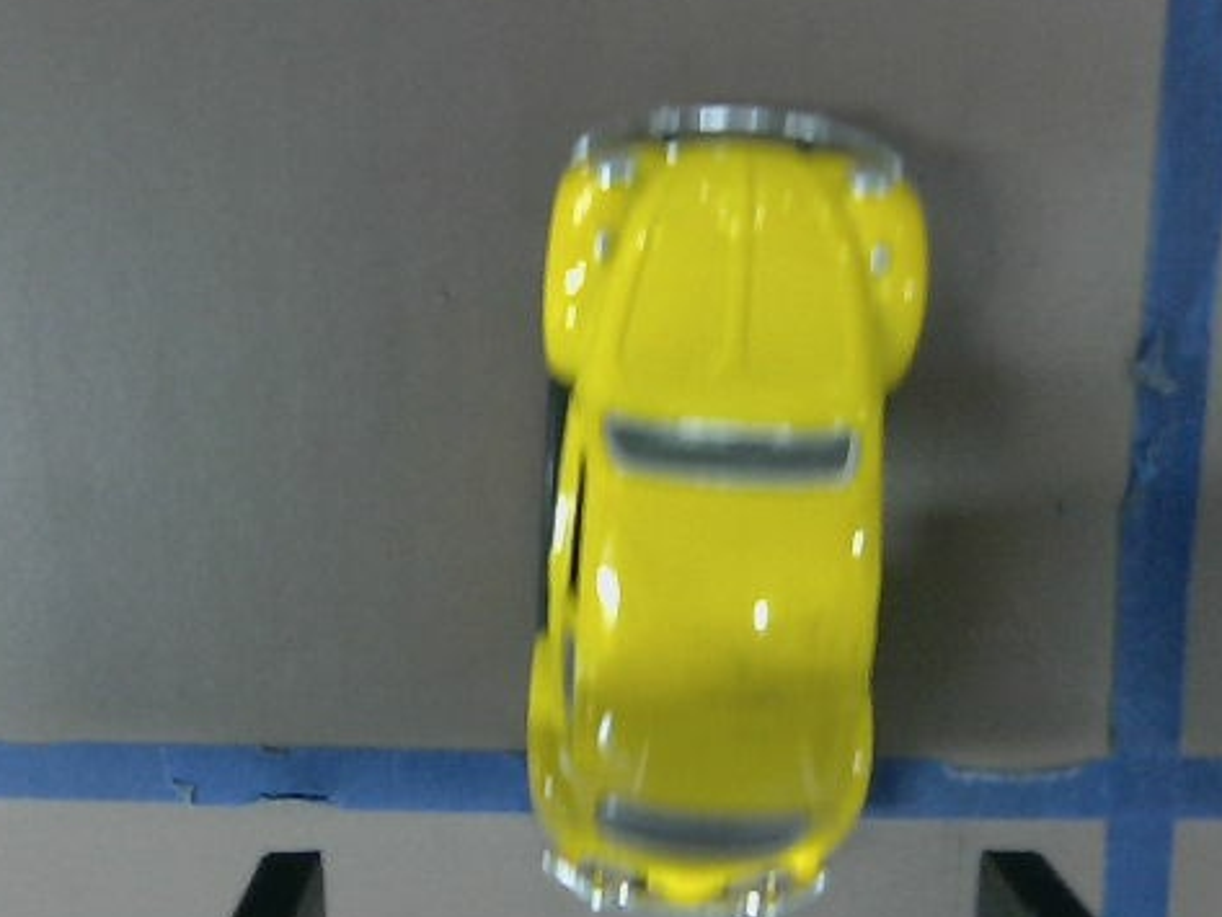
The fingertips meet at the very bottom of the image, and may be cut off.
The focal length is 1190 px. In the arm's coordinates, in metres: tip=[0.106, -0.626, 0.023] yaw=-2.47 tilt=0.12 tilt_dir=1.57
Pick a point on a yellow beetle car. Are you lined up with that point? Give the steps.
Yellow beetle car: pixel (737, 277)
Where the gripper would land: (644, 890)
Offset right in the picture ≈ 0.010 m
Offset up in the picture ≈ 0.082 m
Picture right, in the arm's axes = (cos(yaw), sin(yaw)) = (cos(-2.47), sin(-2.47)) = (-0.783, -0.622)
Picture up, in the arm's axes = (-sin(yaw), cos(yaw)) = (0.622, -0.783)
Move = offset right × picture right + offset up × picture up = 0.010 × (-0.783, -0.622) + 0.082 × (0.622, -0.783) = (0.043, -0.070) m
New position = tip + move = (0.106, -0.626) + (0.043, -0.070) = (0.149, -0.696) m
Length of the move = √(0.043² + (-0.070)²) = 0.082 m
Lined up (within 0.02 m)? 0.082 ≥ 0.02, so no
